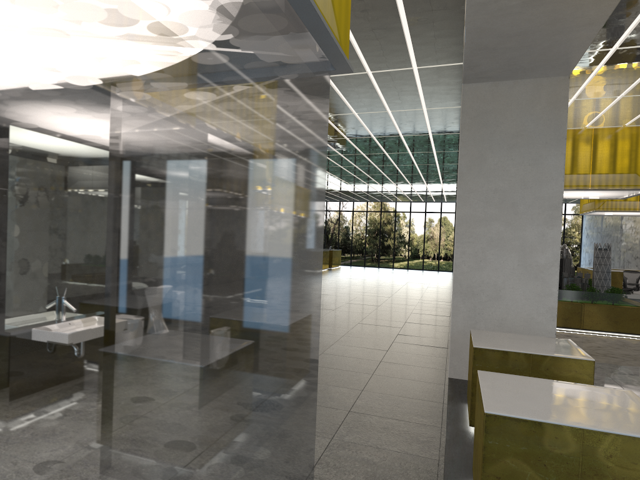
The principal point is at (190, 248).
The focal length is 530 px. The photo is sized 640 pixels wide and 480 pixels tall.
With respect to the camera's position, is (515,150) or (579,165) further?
(579,165)

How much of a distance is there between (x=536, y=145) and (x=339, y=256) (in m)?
38.0

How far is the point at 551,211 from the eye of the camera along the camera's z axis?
358 inches

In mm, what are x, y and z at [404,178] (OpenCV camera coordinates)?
(11722, -3807, 29142)

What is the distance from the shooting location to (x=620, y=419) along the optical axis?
4.17m

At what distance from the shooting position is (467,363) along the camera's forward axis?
9687mm

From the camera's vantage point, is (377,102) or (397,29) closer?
(397,29)

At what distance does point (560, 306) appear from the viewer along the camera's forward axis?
1589 cm

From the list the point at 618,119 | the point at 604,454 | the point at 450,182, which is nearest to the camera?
the point at 604,454

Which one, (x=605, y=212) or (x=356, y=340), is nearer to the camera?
(x=356, y=340)

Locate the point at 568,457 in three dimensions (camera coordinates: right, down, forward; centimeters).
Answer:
(283, 157, 400)

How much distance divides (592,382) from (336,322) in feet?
30.7

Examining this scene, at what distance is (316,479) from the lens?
215 inches

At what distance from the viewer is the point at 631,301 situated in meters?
15.4

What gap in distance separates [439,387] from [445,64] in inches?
240

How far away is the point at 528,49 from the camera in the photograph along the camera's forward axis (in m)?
7.82

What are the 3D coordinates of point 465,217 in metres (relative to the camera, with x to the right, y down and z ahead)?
(4.99, -0.56, 9.67)

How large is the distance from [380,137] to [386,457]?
13748 mm

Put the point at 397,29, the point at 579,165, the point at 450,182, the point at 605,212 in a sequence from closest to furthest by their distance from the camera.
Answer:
the point at 397,29
the point at 579,165
the point at 605,212
the point at 450,182

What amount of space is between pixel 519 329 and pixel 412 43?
530 cm

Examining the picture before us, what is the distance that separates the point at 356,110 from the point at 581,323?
9312 millimetres

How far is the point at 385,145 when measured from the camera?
63.0 feet

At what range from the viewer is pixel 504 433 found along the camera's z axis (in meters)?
4.19
